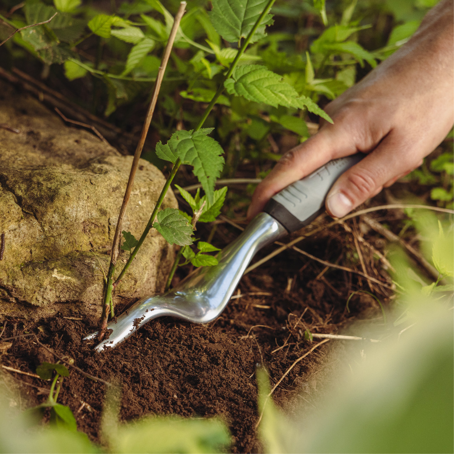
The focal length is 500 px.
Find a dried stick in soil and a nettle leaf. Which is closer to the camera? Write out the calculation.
Dried stick in soil: pixel (285, 376), depth ~ 34.7 cm
Nettle leaf: pixel (268, 89), depth ~ 31.2 cm
Depths: 31.2 < 34.7
Closer: nettle leaf
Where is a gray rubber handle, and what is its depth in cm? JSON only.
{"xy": [308, 194], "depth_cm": 42.5}
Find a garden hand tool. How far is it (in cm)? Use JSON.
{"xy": [231, 258], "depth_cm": 39.5}
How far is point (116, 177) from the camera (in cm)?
38.6
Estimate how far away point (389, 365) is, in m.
0.17
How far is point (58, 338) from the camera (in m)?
0.33
